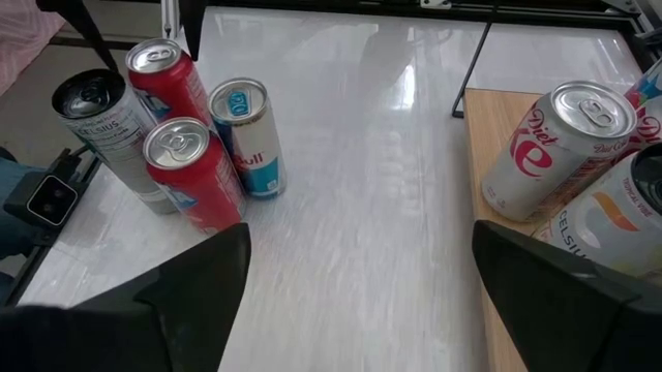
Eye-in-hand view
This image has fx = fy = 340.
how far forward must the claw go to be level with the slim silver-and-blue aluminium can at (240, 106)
around 18.8 cm
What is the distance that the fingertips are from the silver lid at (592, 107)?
around 21.9 cm
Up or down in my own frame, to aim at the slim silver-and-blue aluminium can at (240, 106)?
up
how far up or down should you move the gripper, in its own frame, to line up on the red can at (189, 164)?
down 2.0 cm
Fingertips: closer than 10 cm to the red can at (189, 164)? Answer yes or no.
no
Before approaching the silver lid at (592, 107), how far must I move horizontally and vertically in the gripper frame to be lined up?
right 16.9 cm; up 2.6 cm
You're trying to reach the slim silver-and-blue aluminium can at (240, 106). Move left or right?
left
